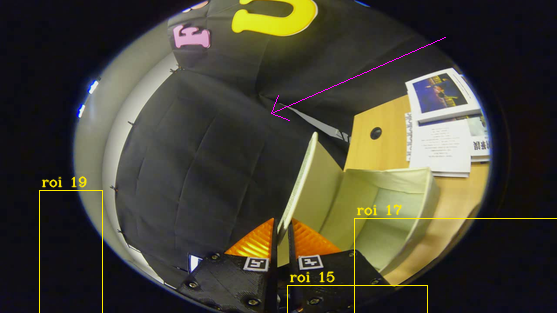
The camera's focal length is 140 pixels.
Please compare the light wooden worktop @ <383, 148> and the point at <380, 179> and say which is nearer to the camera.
point at <380, 179>
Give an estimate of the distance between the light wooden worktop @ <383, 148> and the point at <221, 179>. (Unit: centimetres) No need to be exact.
87
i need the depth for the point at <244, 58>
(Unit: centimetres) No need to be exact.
55
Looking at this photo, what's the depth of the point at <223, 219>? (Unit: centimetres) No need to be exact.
78
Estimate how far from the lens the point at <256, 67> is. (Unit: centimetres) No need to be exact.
61
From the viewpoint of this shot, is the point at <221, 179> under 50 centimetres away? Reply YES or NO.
NO
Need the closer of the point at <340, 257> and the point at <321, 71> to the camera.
point at <340, 257>
